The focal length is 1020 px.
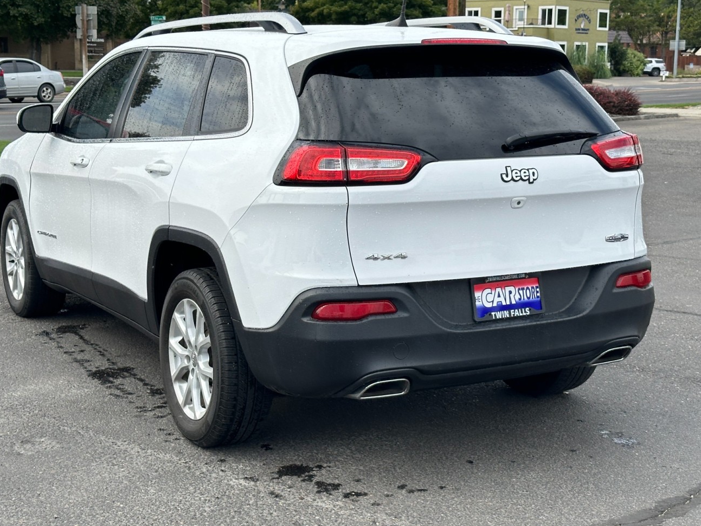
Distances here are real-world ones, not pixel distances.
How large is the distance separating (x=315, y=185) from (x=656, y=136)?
63.9 feet

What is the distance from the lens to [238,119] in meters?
4.28

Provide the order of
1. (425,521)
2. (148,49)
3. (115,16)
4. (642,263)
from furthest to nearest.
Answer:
1. (115,16)
2. (148,49)
3. (642,263)
4. (425,521)

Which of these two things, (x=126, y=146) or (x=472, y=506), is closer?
(x=472, y=506)

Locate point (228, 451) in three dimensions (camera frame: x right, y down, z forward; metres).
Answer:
(-0.54, 0.83, 4.50)

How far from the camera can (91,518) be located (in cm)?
379

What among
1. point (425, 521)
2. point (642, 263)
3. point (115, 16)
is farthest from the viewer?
point (115, 16)

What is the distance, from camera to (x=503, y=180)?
403 centimetres

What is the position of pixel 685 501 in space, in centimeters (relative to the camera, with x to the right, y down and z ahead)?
(130, 92, 401)

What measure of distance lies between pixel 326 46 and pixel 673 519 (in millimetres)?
2237

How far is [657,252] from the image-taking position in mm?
9491

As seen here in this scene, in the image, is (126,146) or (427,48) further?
(126,146)

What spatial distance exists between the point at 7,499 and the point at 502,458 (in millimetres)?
2047

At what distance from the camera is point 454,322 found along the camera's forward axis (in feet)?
13.1

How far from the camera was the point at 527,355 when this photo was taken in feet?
13.5

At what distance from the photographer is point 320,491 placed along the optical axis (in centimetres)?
408

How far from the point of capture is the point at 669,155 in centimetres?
1820

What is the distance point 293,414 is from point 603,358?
1.53 meters

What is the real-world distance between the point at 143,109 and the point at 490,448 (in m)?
2.36

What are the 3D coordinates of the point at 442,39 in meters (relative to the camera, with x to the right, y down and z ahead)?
(0.38, -0.91, 4.15)

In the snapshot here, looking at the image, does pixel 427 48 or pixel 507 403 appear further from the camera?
pixel 507 403

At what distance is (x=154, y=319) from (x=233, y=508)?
1325 mm

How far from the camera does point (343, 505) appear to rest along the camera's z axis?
3.94 metres
